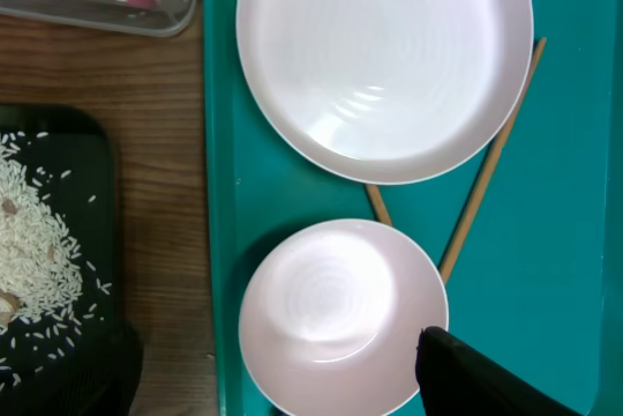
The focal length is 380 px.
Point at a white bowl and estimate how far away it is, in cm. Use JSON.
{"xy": [345, 296], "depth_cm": 24.0}
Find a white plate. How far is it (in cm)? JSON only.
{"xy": [387, 79], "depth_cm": 24.3}
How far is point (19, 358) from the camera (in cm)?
23.1
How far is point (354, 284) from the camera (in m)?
0.241
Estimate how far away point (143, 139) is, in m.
0.233
